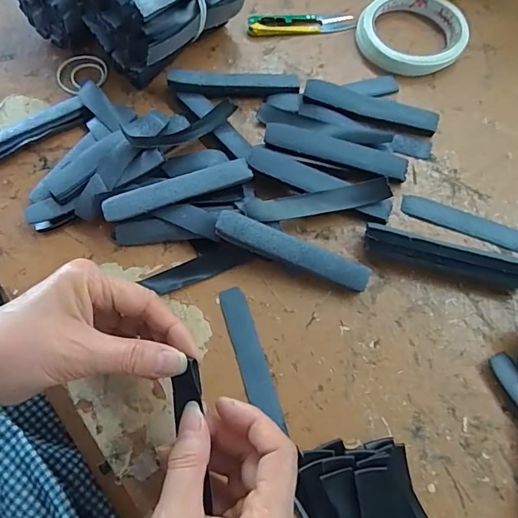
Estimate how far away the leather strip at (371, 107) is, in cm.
38.0
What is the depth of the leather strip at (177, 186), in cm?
33.7
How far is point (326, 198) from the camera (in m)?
0.339
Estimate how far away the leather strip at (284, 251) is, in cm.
32.3
